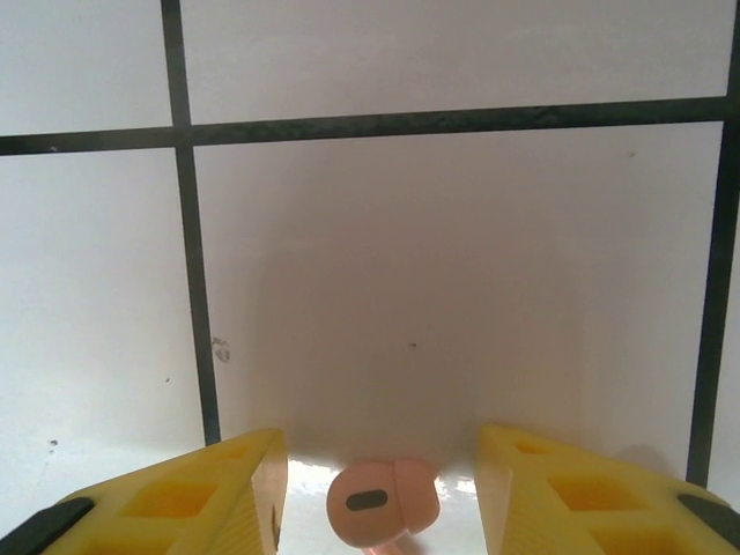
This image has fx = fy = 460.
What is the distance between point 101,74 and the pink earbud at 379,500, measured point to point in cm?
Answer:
9.9 cm
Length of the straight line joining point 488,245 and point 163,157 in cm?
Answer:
6.6 cm
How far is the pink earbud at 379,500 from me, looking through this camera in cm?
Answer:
8.6 cm
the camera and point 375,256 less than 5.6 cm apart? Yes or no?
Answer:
no
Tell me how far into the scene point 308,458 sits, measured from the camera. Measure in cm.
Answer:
9.9 cm
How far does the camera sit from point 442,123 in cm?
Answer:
8.3 cm
